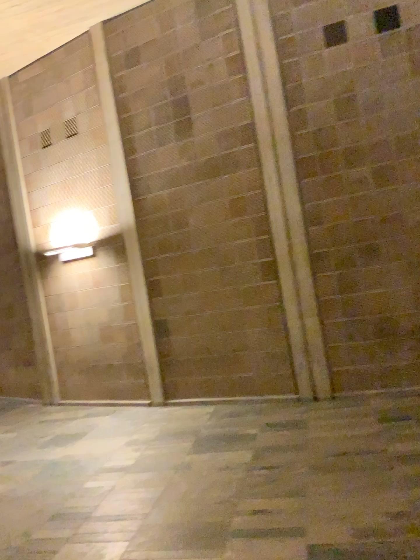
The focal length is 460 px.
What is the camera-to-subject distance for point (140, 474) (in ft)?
12.2

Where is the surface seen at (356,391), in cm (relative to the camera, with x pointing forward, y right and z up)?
(486, 155, -123)

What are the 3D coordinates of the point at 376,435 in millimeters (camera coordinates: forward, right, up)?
(3764, 1356, -1308)

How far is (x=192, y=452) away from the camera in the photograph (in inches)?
158

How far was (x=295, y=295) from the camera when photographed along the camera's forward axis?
4980mm

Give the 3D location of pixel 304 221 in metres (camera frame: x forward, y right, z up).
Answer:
(4.92, 1.01, 0.56)

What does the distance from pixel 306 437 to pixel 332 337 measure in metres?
1.29

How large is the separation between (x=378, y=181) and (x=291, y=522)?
11.0 ft

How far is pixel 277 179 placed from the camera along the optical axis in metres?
4.98

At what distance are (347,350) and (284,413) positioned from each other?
944 millimetres

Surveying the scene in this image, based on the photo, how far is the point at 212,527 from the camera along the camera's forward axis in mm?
2781

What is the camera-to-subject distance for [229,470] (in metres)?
3.55

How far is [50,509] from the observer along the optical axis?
3.37 metres

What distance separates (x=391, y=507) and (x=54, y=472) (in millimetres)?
2796

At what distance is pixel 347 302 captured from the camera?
485cm

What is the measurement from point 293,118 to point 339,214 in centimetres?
114

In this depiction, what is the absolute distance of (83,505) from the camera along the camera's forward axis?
3354mm

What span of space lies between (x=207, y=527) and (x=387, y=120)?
158 inches
